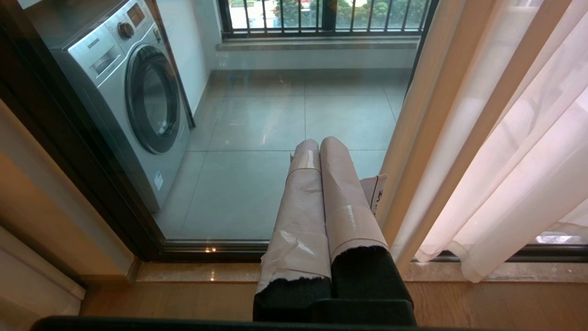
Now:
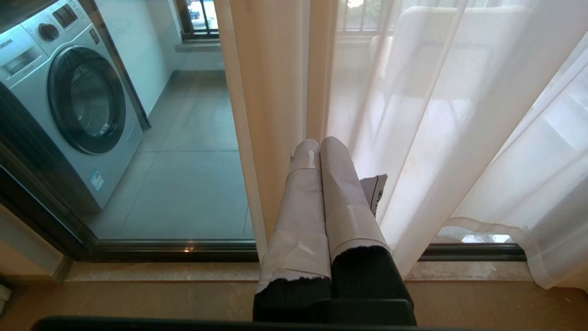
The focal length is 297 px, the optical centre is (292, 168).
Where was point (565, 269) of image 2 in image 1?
out of view
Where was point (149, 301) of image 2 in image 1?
[222, 302]
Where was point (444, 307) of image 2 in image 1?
[523, 309]
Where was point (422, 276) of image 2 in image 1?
[497, 277]
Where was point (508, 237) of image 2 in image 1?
[578, 238]
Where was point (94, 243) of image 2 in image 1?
[163, 243]
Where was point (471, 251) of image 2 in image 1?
[544, 252]
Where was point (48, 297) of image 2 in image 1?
[120, 297]
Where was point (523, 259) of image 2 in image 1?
out of view
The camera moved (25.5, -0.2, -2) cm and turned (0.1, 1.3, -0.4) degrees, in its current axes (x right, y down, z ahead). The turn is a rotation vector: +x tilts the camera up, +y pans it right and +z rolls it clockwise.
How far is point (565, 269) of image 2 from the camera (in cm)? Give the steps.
Same point in image 1: out of view, so can't triangulate
Depth by eye ≈ 111.3 cm
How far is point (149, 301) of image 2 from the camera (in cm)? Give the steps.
Same point in image 1: (222, 302)
Lens distortion: small
Without the rotation = (222, 302) rotated by (-0.1, -1.3, 0.4) degrees = (214, 303)
Disparity in x = 214 − 149 = 65 px
Pixels from centre = 214 − 292 = -78 px
Depth = (focal length × move right − pixels from centre × move ahead) / disparity = (297 × 25.5 − (-78) × (-2)) / 65 = (7573.5 − 156) / 65 = 7417.5 / 65 = 114.1 cm
